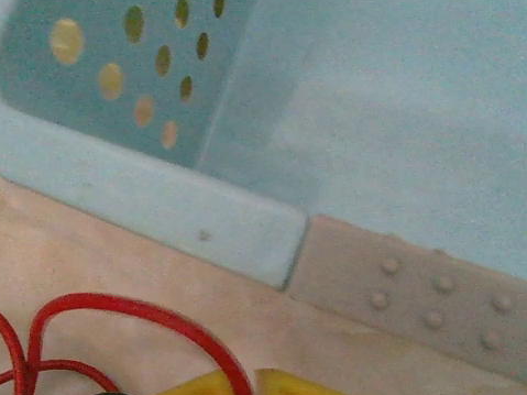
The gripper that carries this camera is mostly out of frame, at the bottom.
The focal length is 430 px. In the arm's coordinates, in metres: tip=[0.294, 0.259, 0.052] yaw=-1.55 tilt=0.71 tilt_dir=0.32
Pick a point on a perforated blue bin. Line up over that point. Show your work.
Perforated blue bin: pixel (408, 98)
Going straight down, the gripper lands at: (283, 370)
Offset right in the image ≈ 0.044 m
Offset up in the image ≈ 0.083 m
Image right, in the arm's axes = (cos(yaw), sin(yaw)) = (cos(-1.55), sin(-1.55)) = (0.021, -1.000)
Image up, in the arm's axes = (-sin(yaw), cos(yaw)) = (1.000, 0.021)
Move = offset right × image right + offset up × image up = 0.044 × (0.021, -1.000) + 0.083 × (1.000, 0.021) = (0.084, -0.042) m
New position = tip + move = (0.294, 0.259) + (0.084, -0.042) = (0.378, 0.217) m
Length of the move = √(0.084² + (-0.042)²) = 0.094 m
Already lined up (within 0.02 m)? 0.094 ≥ 0.02, so no
